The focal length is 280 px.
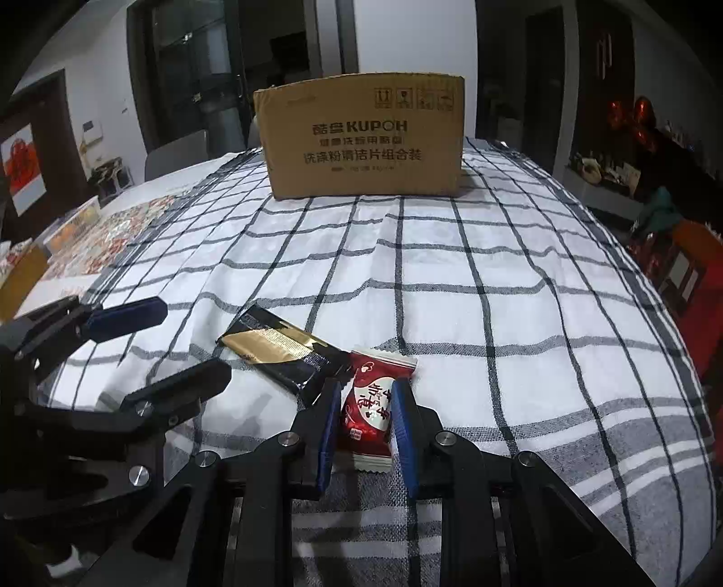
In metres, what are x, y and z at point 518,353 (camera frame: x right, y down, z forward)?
(0.093, 0.026, 0.150)

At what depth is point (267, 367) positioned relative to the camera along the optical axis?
14.4cm

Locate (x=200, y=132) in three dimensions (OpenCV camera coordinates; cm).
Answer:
(-56.2, -61.1, 68.1)

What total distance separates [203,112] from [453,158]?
6.150ft

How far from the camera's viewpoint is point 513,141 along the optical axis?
2571 millimetres

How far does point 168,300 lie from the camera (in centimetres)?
20.9

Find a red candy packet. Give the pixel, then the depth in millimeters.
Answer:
(373, 407), 113 millimeters

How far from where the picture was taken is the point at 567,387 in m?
0.129

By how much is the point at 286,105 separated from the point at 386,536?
0.364 metres

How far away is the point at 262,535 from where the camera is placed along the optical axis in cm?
4.2

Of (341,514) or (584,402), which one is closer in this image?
(341,514)

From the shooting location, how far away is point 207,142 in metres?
0.700

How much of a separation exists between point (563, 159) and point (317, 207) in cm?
265.9

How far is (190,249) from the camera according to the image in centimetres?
27.2

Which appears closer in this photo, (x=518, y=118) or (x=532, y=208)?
(x=532, y=208)

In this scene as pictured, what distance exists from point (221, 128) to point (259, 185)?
155.6 cm

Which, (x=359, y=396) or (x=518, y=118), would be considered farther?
(x=518, y=118)

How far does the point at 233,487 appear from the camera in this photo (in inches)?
2.43

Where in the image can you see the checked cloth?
[520,316]
